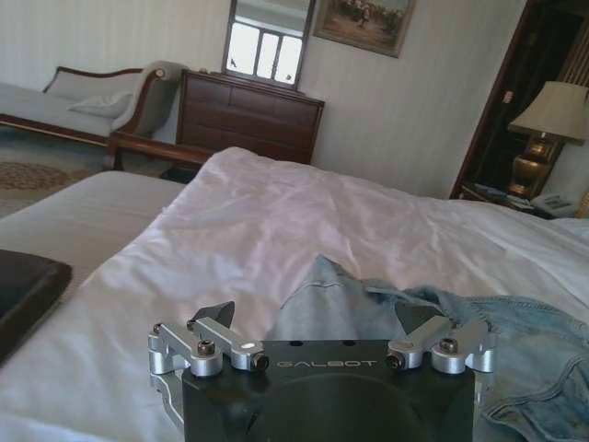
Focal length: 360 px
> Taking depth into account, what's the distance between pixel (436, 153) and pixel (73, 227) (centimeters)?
The distance is about 345.0 centimeters.
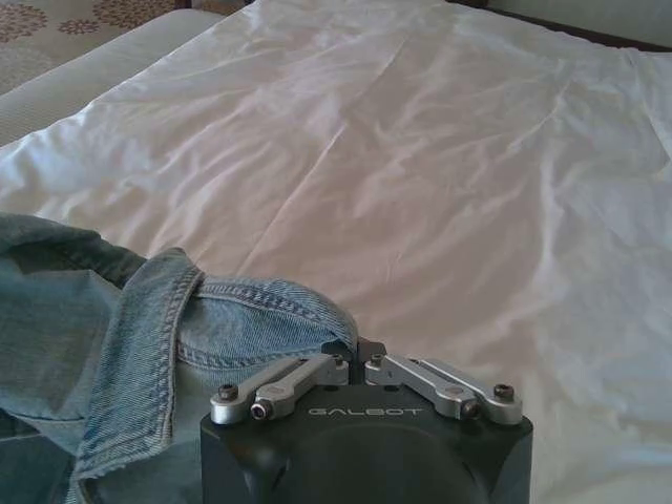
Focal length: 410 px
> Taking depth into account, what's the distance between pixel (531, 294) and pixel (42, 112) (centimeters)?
The distance is about 115.0 centimeters.
